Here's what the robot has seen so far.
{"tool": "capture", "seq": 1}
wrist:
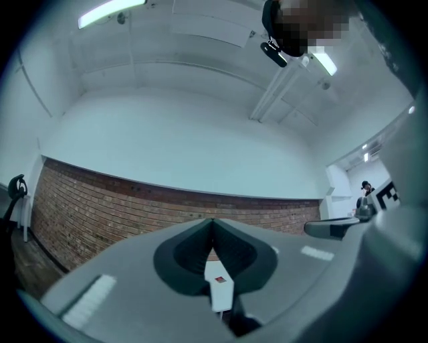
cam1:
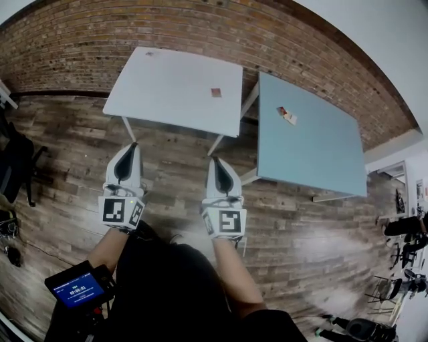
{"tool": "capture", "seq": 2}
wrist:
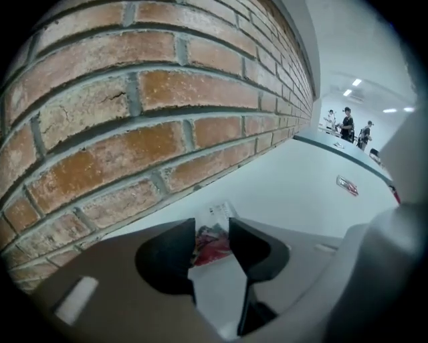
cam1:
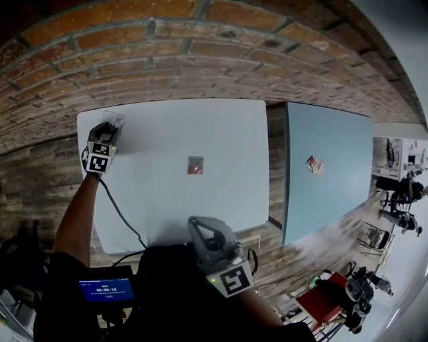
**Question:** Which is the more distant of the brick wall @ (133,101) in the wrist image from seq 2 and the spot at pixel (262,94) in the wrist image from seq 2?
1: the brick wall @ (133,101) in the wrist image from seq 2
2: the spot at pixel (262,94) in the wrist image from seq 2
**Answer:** 2

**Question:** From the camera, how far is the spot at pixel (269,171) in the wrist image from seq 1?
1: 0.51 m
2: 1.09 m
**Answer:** 2

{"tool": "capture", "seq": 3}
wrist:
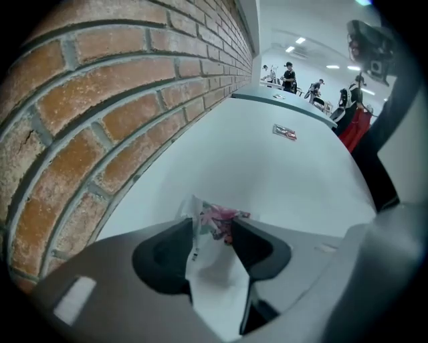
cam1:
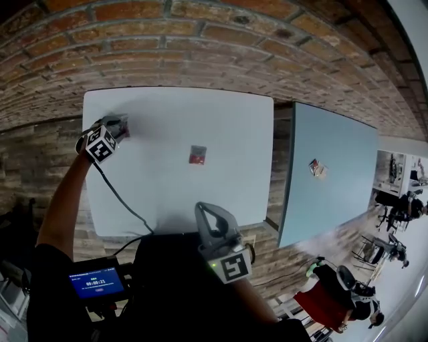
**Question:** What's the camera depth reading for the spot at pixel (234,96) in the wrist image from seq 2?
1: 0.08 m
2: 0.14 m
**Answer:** 2

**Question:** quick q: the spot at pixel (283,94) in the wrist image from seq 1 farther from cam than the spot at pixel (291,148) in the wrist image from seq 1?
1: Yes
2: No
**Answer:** 2

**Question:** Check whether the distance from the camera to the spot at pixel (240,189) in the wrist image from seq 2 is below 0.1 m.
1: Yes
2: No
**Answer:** 2

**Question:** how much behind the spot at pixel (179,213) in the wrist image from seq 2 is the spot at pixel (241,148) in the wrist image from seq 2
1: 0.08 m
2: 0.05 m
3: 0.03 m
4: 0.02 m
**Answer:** 1

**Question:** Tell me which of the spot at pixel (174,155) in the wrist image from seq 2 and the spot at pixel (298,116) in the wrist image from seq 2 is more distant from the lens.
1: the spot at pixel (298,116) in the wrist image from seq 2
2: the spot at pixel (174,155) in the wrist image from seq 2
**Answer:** 1

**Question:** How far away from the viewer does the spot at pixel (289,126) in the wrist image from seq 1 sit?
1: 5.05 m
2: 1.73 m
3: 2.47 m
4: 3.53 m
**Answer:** 2

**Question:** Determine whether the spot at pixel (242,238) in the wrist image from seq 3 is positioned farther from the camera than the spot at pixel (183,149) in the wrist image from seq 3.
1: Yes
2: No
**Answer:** 2

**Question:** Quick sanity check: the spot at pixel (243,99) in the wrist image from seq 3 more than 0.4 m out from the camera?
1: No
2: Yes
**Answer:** 2

